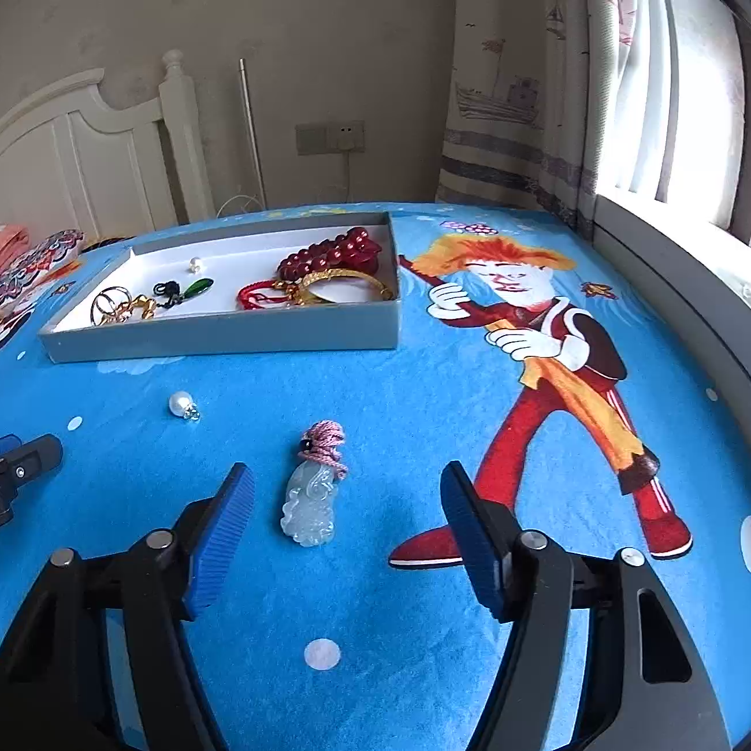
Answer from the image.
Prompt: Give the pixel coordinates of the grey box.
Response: (230, 335)

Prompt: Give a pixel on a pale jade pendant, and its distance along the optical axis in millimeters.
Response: (309, 509), 131 mm

